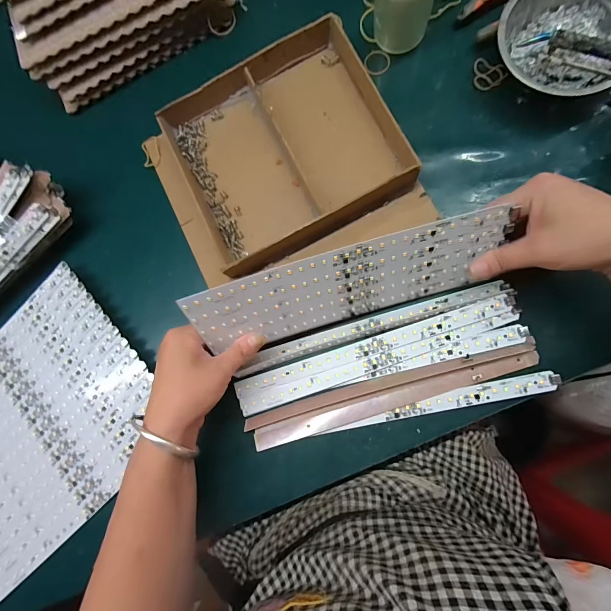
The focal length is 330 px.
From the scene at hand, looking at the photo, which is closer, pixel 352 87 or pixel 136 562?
pixel 136 562

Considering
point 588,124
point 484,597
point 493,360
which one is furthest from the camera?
point 588,124

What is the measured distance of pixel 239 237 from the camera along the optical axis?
36.6 centimetres

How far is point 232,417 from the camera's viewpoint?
1.102 feet

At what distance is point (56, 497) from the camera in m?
0.344

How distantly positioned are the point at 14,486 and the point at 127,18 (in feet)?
1.750

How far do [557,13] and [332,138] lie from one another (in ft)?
0.836

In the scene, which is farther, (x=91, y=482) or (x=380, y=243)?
(x=91, y=482)

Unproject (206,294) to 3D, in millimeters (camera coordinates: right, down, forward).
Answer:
(-81, -8, 267)

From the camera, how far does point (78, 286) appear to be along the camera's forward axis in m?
0.371

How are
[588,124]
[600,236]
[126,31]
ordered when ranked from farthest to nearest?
[126,31]
[588,124]
[600,236]

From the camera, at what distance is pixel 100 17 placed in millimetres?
370

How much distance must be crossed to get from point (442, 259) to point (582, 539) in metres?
0.792

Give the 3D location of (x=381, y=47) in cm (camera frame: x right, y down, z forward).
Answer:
(8.7, -29.3, 37.9)

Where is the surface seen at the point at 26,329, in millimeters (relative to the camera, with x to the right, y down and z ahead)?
(-327, 28, 382)

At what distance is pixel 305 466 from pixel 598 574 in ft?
0.732

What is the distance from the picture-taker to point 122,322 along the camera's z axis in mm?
365

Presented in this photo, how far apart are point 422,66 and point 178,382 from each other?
42.0 centimetres

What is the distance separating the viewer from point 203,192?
0.373 m

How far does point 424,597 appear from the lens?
197 mm

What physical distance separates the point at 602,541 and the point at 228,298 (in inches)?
34.66

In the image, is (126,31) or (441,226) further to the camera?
(126,31)

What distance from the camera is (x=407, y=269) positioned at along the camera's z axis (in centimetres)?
29.7
